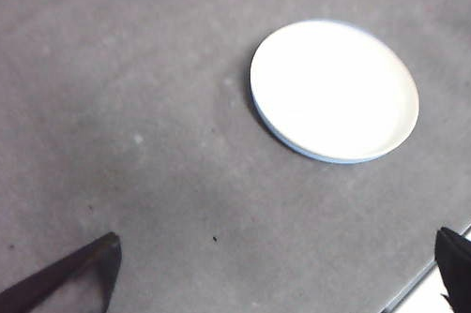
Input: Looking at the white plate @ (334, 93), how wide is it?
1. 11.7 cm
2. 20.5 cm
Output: 2. 20.5 cm
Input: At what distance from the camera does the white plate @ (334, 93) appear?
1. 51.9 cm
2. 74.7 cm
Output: 1. 51.9 cm
